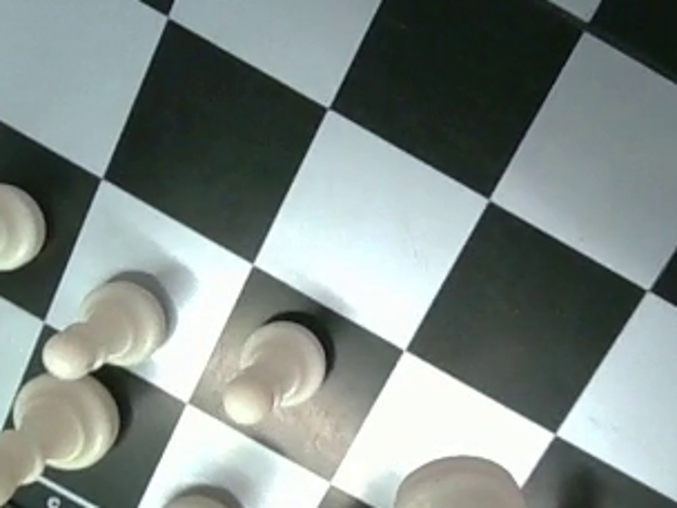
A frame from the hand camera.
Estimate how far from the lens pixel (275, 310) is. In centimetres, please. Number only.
16.3

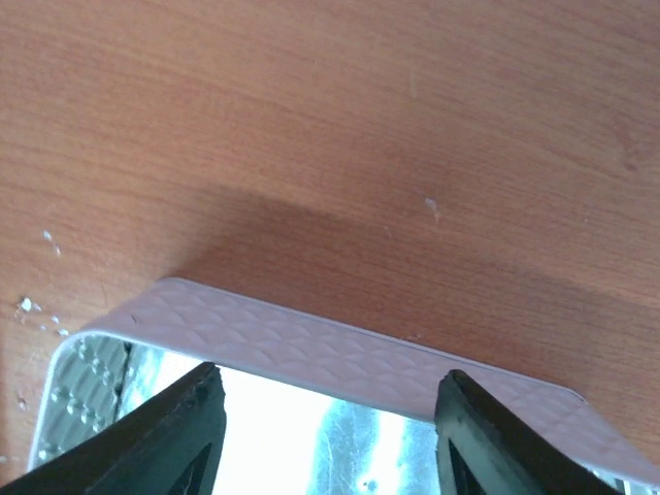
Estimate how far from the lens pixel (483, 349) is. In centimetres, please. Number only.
14.7

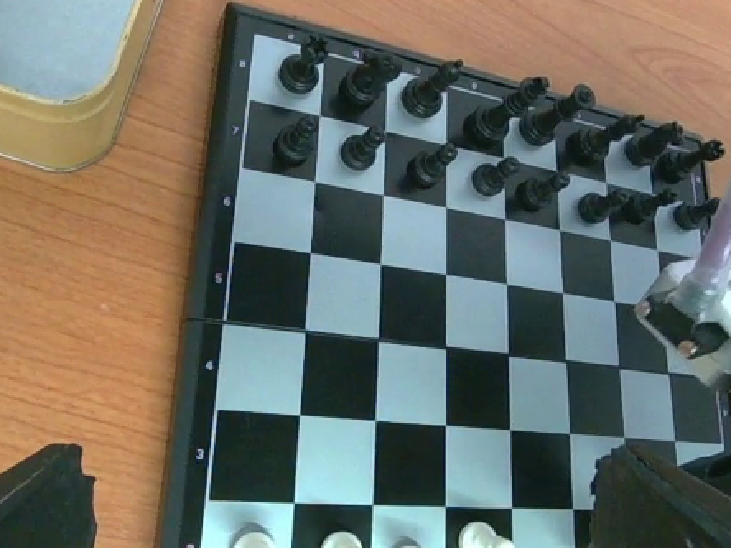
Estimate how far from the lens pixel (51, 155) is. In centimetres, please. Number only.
23.0

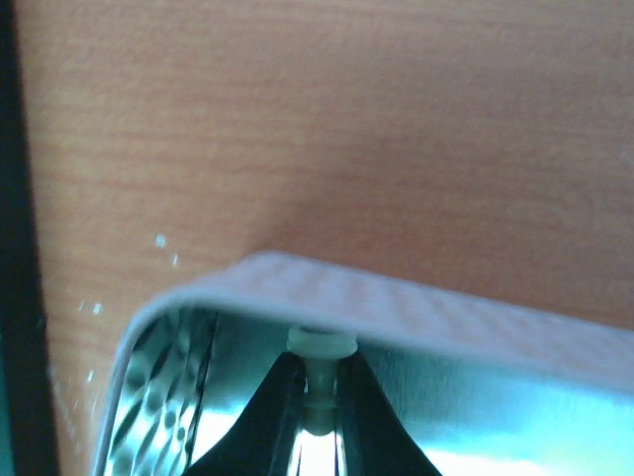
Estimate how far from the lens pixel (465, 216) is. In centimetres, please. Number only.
10.0

